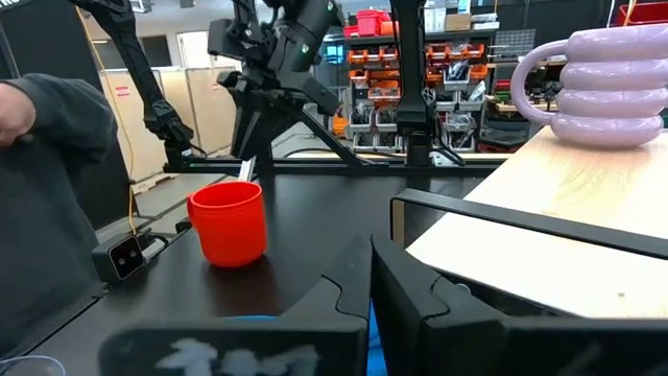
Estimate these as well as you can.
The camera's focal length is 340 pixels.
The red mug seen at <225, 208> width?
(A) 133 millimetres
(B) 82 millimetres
B
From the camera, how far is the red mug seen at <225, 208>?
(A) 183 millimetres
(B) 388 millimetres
B
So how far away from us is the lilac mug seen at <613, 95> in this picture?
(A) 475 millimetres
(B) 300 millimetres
B
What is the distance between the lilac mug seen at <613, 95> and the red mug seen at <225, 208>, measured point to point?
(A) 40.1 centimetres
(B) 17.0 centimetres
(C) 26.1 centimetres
A
